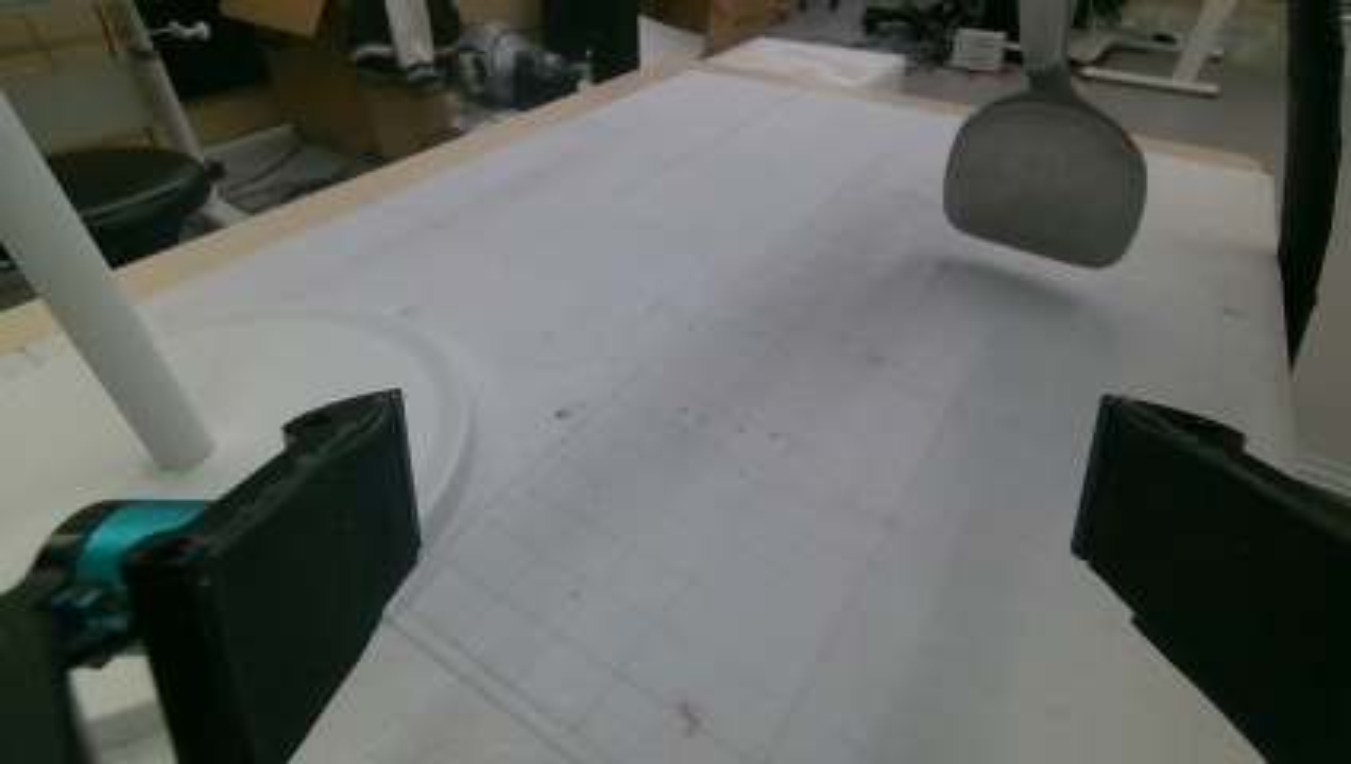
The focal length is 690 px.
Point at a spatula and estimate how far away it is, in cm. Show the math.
Position in the image: (1043, 183)
Opposite edges: (986, 107), (1140, 159)
Size in the image = √((1140 − 986)² + (159 − 107)²) = 163 px
True size ≈ 7.1 cm
Depth = focal length × true size / size in the image = 690 × 7.1 / 163 = 30.1 cm
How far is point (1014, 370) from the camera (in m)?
0.313
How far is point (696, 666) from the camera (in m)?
0.199
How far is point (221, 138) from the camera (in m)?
2.239
